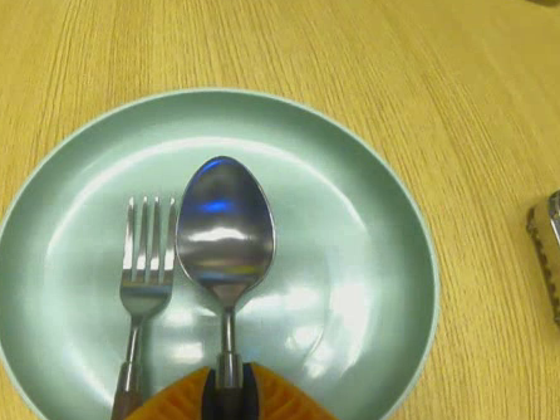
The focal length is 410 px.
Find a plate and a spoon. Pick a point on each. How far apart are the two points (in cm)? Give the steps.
Plate: at (338, 312), depth: about 17.2 cm
Spoon: at (226, 221), depth: about 15.8 cm
Offset across the image: about 6.9 cm
Depth offset = 17.2 - 15.8 = 1.4 cm
Distance = sqrt(offset across the image^2 + depth offset^2) = sqrt(6.9^2 + 1.4^2) = 7.0 cm
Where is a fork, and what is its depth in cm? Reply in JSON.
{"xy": [148, 234], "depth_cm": 18.3}
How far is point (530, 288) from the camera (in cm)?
18.3
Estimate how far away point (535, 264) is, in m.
0.19
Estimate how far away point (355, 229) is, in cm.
18.7
